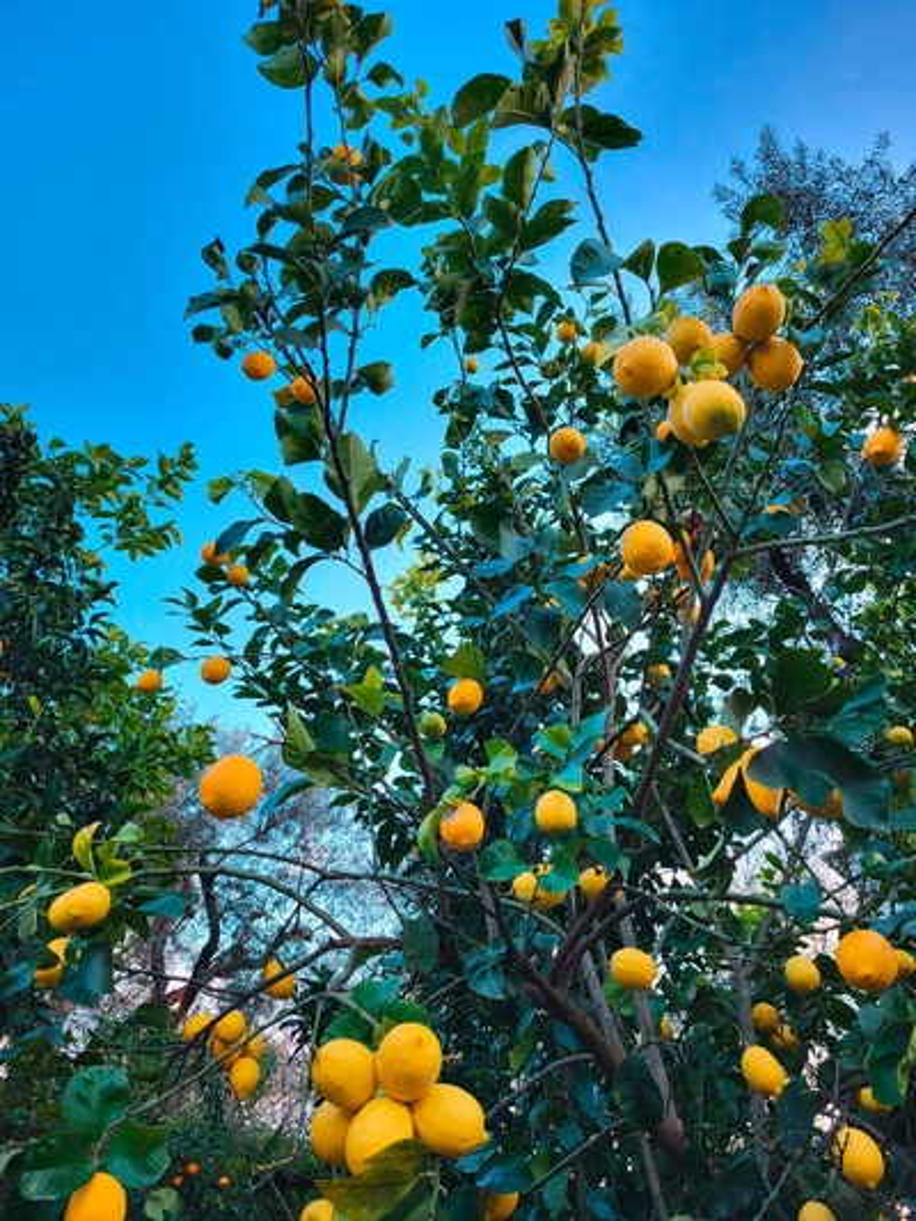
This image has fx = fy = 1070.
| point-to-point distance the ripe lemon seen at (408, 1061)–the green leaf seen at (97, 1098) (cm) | 31.4 |
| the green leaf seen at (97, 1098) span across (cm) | 5.7 |
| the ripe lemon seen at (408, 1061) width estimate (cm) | 6.1 |
